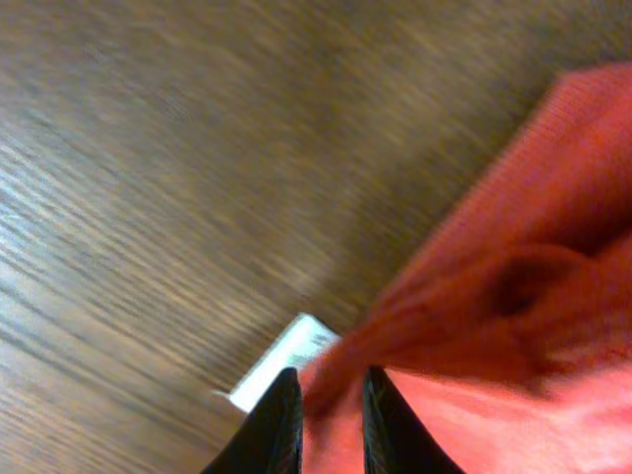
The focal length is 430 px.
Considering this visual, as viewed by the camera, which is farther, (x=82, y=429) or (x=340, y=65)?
(x=82, y=429)

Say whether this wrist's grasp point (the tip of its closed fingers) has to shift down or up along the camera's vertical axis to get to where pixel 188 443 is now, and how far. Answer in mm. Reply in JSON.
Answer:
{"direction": "down", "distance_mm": 25}

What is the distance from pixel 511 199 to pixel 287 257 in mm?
57

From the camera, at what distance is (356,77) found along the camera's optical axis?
9.7cm

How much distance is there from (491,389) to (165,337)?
0.09 m

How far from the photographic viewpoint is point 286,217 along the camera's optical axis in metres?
0.10

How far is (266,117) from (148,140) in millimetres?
28

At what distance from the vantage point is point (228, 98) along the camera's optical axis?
9.8 cm

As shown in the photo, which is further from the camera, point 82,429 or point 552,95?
point 82,429

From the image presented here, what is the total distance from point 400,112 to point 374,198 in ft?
0.07

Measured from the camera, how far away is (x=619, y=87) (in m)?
0.10

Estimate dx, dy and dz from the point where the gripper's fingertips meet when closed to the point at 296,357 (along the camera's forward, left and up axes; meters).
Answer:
(0.019, 0.009, 0.002)

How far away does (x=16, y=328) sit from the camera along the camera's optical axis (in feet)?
0.37

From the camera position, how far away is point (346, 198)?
0.10 metres

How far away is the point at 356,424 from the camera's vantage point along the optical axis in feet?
0.37

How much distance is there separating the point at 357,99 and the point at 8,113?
0.261 feet

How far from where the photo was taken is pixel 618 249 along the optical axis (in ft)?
0.34

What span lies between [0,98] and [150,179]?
0.120 ft

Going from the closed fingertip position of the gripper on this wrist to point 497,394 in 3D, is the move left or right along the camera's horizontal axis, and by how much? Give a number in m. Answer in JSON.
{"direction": "right", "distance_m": 0.044}

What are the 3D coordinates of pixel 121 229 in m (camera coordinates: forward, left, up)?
(0.107, 0.047, 0.002)

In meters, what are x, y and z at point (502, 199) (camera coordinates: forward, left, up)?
(0.103, -0.046, 0.009)

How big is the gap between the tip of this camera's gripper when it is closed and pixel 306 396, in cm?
2.1

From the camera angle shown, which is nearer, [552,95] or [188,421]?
[552,95]

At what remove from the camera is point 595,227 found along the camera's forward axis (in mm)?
103

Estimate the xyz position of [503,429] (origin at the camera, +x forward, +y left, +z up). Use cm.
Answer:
(11.9, -5.4, -5.5)
